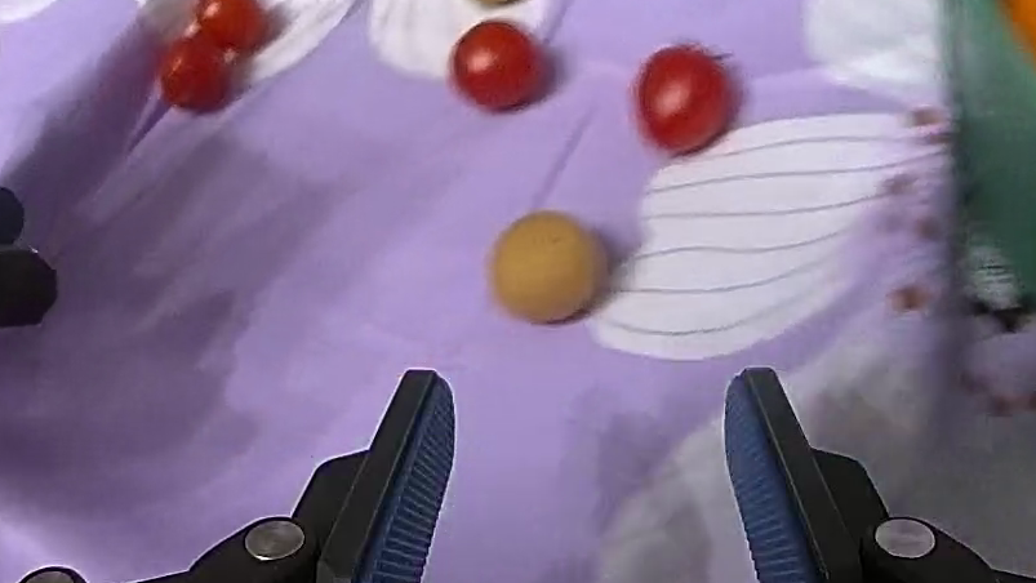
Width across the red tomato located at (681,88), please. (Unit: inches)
About 1.1 inches.
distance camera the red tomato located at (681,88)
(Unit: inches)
About 8.3 inches.
